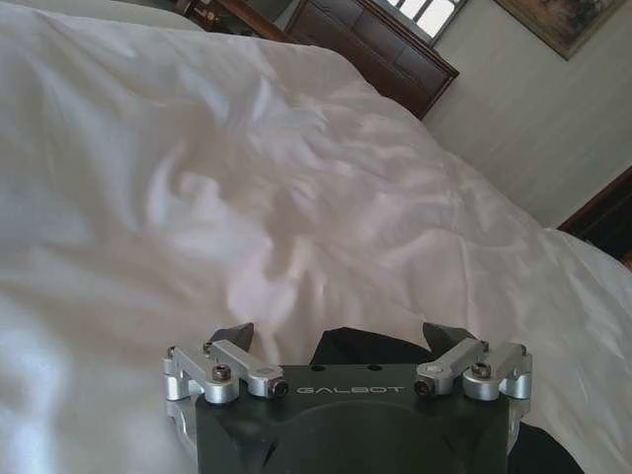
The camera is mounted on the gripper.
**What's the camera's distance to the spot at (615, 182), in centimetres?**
296

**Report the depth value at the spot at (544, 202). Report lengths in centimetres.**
321

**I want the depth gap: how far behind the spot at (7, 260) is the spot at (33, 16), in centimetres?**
8

